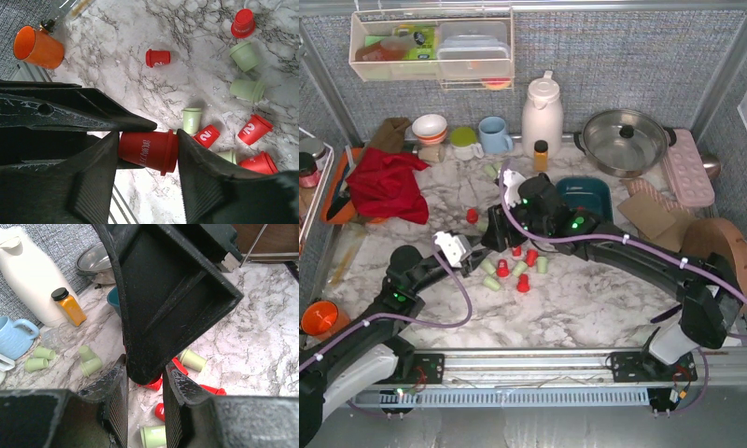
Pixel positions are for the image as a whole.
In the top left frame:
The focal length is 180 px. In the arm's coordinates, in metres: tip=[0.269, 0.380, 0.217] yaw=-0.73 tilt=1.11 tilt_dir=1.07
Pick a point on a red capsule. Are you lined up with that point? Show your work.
Red capsule: pixel (148, 150)
Going straight down, the gripper lands at: (143, 135)
Gap right in the image ≈ 0.009 m
Gap up in the image ≈ -0.012 m
Image right, in the arm's axes = (cos(yaw), sin(yaw)) = (cos(-0.73), sin(-0.73)) = (0.745, -0.667)
Image up, in the arm's axes = (-sin(yaw), cos(yaw)) = (0.667, 0.745)
Move = gap right × image right + gap up × image up = 0.009 × (0.745, -0.667) + (-0.012) × (0.667, 0.745) = (-0.001, -0.015) m
Goal = tip + move = (0.269, 0.380) + (-0.001, -0.015) = (0.268, 0.365) m
Length of the move = √((-0.001)² + (-0.015)²) = 0.015 m
Lined up (within 0.02 m)? 0.015 < 0.02, so yes
